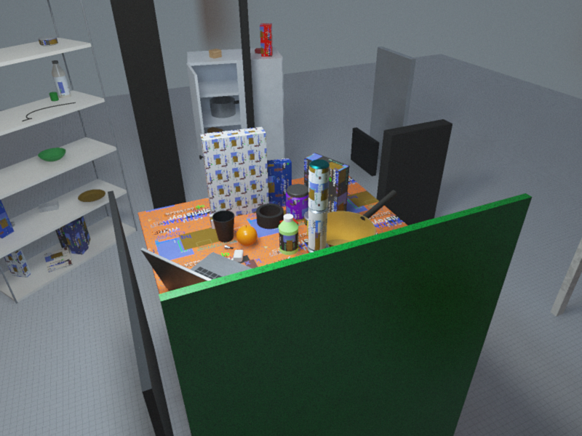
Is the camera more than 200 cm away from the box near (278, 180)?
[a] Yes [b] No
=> b
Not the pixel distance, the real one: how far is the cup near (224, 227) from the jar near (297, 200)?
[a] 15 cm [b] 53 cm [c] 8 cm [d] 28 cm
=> d
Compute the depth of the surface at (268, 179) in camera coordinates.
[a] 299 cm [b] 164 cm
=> b
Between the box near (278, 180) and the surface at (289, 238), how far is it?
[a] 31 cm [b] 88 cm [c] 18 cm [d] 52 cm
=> a
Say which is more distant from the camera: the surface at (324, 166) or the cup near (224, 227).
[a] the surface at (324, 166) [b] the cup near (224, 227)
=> b
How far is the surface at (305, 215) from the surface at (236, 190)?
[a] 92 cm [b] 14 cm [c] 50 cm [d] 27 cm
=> d
